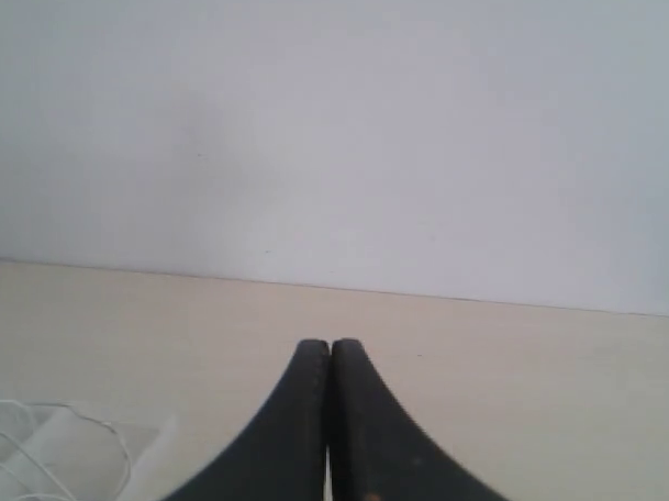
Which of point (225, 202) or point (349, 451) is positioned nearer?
point (349, 451)

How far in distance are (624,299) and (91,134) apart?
0.669 metres

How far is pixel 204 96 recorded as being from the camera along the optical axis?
1.995ft

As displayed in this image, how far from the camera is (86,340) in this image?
0.553m

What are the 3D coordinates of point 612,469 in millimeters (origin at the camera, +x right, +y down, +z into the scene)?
(216, 170, 435)

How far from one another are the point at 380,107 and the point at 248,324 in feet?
0.922

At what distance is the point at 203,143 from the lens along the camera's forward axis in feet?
2.077

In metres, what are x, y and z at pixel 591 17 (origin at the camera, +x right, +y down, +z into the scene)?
(0.253, -0.230, 0.533)

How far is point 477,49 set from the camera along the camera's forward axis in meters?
0.556

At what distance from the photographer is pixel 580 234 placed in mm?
634

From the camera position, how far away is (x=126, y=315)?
60.6cm

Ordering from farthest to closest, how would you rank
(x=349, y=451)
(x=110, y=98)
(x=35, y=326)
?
(x=110, y=98)
(x=35, y=326)
(x=349, y=451)

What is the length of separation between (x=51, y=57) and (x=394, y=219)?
1.429 ft

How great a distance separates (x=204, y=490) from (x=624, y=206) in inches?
25.57

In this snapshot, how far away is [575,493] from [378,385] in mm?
387

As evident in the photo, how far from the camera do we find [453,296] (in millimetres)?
686

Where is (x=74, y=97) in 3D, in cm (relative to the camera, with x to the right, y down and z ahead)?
(-30.3, -17.9, 62.5)

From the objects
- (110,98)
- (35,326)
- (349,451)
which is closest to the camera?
(349,451)

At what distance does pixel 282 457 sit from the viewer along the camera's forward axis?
74mm

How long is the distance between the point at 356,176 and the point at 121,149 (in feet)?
0.934

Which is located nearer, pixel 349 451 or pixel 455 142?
pixel 349 451

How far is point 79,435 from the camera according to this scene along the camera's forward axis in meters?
0.428

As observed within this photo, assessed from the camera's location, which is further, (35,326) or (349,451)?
(35,326)
